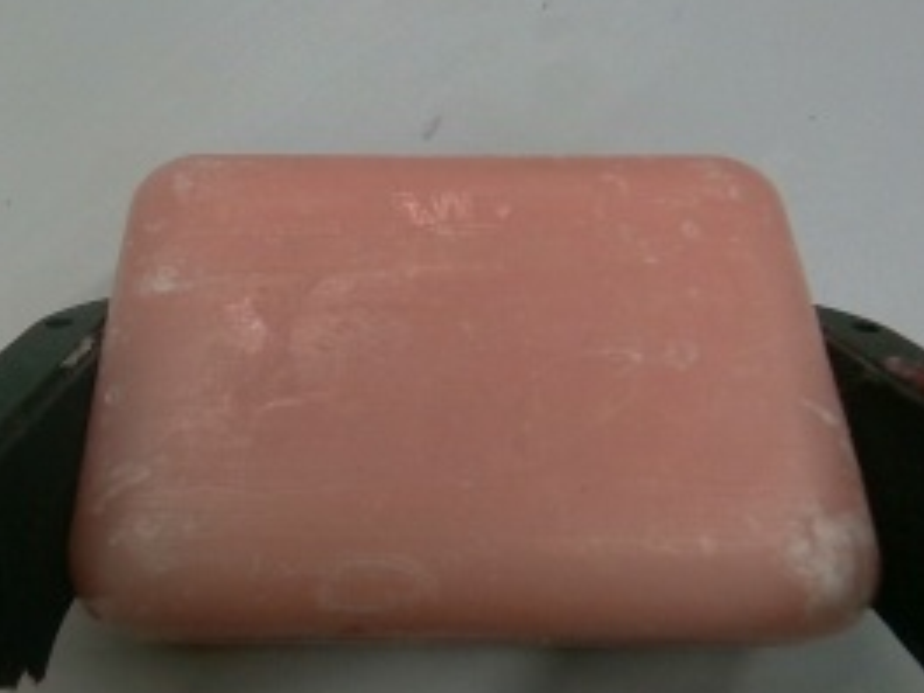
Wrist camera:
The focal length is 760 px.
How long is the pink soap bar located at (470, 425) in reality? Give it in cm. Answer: around 7.0 cm
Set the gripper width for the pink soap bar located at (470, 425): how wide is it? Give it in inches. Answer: 1.9 in
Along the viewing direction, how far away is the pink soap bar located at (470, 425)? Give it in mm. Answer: 69 mm or so.
